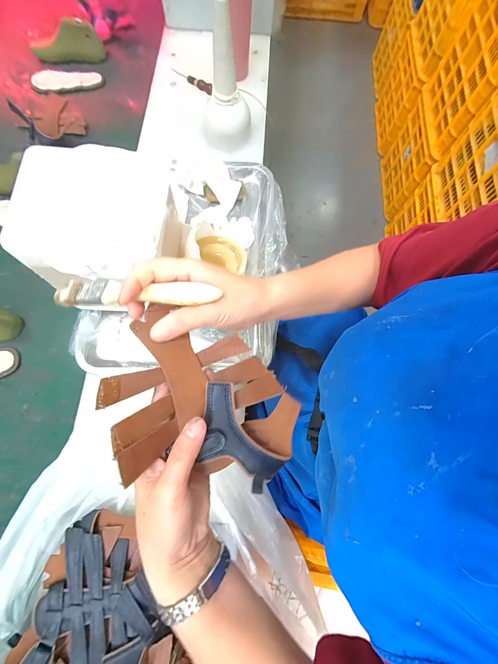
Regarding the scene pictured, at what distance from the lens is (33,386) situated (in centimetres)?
45.9

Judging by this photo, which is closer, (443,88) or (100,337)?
(100,337)

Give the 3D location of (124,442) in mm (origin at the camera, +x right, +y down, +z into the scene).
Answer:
(-89, 79, 198)

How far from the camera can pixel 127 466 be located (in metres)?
0.19

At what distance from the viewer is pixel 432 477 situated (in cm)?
16.2

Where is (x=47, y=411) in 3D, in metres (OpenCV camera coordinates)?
(-0.319, 0.127, 0.442)

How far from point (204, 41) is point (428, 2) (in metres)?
1.26

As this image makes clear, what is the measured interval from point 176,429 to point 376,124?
212.7 centimetres

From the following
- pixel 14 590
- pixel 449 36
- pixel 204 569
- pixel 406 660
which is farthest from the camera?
pixel 449 36

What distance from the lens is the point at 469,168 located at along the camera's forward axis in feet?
2.87

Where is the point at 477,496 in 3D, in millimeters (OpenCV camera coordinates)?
(116, 84, 142)

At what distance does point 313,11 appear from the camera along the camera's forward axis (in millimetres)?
1801

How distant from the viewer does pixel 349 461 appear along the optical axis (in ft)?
0.65

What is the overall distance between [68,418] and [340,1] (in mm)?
2781

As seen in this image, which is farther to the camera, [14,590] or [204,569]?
[14,590]

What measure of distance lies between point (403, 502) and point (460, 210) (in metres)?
1.10

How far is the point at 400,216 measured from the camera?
1.26 metres

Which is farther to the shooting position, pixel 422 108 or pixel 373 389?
pixel 422 108

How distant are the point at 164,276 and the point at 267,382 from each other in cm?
13.5

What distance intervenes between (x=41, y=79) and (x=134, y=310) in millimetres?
772

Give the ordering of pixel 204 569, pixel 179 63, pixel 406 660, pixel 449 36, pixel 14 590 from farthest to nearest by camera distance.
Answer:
pixel 449 36, pixel 179 63, pixel 14 590, pixel 204 569, pixel 406 660

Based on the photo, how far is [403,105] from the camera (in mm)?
1353

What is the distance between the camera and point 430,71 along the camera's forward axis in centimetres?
116.2
